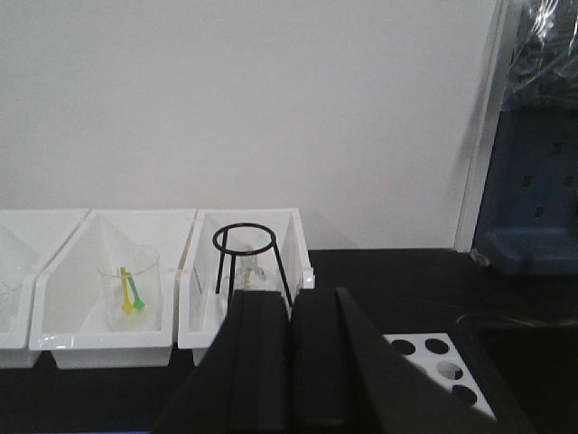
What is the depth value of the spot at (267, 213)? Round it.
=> 69 centimeters from the camera.
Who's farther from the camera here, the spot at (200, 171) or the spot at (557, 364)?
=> The spot at (200, 171) is further away.
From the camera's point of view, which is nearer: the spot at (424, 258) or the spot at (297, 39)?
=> The spot at (297, 39) is in front.
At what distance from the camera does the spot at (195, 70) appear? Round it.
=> It's 66 centimeters away.
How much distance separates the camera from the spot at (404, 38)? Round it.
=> The spot at (404, 38) sits about 65 centimeters away.
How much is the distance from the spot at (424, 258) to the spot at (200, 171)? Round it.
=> roughly 41 centimeters
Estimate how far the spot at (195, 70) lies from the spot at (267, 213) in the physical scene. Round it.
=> It's about 24 centimeters.
